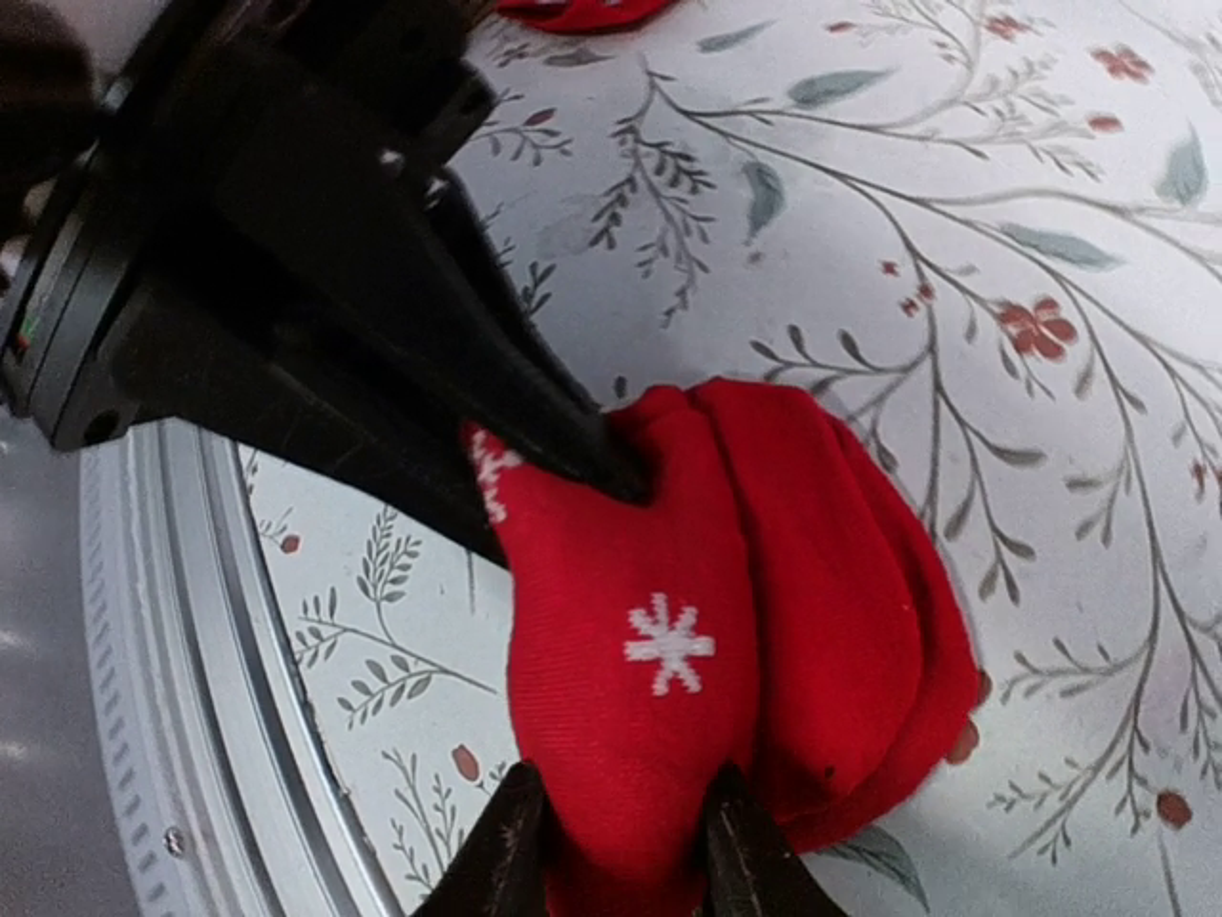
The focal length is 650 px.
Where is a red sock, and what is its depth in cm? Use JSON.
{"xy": [631, 736], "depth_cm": 7.3}
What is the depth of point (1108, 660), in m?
0.083
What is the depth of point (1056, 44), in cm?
12.5
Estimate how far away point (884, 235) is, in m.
0.128
